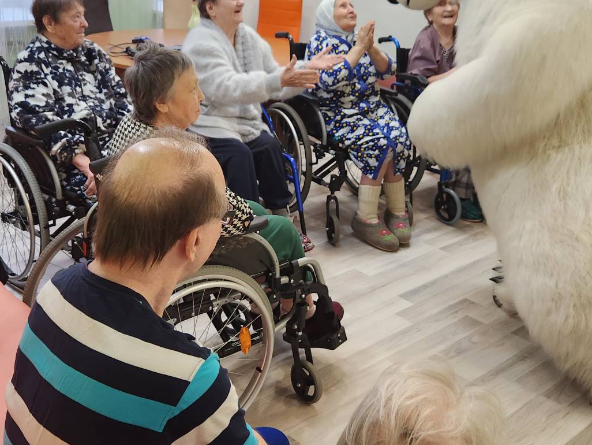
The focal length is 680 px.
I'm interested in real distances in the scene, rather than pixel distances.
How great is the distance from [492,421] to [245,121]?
2.04 meters

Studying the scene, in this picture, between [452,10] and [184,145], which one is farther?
[452,10]

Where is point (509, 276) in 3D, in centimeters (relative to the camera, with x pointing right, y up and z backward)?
(63, -16, -203)

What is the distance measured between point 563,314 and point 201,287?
38.9 inches

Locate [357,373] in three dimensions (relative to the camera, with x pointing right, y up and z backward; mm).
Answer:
(193, -468, -2168)

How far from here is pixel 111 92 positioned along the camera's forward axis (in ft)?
8.67

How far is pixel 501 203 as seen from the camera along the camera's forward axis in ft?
6.60

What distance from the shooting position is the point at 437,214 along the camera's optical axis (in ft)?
11.1

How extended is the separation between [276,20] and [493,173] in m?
2.60

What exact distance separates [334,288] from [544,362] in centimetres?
80

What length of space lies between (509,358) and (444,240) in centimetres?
93

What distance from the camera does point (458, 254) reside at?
301 centimetres

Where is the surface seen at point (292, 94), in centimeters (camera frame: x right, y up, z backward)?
(-2, 56, -293)

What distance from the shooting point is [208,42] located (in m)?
2.58

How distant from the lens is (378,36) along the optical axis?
13.5 feet

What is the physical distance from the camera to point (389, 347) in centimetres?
232

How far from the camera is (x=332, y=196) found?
10.1 ft

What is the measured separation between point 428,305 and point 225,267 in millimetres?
1147

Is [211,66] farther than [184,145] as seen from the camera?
Yes

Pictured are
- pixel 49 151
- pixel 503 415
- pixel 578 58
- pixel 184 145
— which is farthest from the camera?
pixel 49 151

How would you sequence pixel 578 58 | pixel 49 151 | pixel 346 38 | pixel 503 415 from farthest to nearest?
pixel 346 38, pixel 49 151, pixel 578 58, pixel 503 415

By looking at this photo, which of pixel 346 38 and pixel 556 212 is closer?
pixel 556 212

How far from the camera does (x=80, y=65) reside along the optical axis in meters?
2.54
